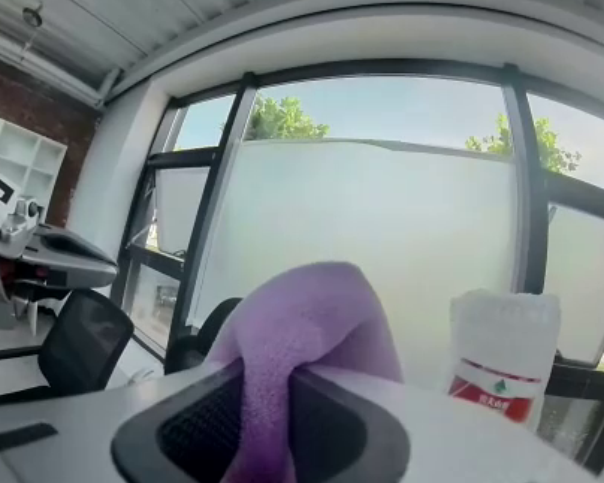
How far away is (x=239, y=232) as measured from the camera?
132.4 cm

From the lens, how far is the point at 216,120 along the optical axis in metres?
1.658

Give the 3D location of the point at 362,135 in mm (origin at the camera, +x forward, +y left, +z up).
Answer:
(1184, -341, 577)

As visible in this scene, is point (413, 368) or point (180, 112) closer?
point (413, 368)

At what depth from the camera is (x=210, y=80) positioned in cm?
154.2

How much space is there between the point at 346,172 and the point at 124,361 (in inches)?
71.70

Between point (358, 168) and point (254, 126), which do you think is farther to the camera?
point (254, 126)

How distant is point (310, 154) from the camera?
124.9 cm

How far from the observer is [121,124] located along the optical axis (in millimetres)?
1599

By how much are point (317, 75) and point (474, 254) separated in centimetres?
135.8

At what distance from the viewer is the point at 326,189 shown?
1.183m

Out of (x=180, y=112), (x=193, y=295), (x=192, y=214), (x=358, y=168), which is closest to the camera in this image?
(x=358, y=168)

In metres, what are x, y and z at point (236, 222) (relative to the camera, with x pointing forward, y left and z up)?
(1.344, 0.398, 0.123)

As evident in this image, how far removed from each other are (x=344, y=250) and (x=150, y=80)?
2.276m

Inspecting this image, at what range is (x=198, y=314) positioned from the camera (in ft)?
4.380

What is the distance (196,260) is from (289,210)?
2.163 ft

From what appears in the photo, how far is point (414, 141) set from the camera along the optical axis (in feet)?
3.545

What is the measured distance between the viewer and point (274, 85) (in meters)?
1.467

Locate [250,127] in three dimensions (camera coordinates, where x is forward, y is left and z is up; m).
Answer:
(1.470, 0.343, 0.806)

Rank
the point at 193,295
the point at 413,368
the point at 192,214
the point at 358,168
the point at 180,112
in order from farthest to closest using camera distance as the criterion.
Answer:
the point at 180,112 → the point at 192,214 → the point at 193,295 → the point at 358,168 → the point at 413,368

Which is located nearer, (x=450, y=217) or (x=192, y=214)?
(x=450, y=217)

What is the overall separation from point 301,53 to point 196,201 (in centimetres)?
124.1

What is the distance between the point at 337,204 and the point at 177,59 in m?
1.787
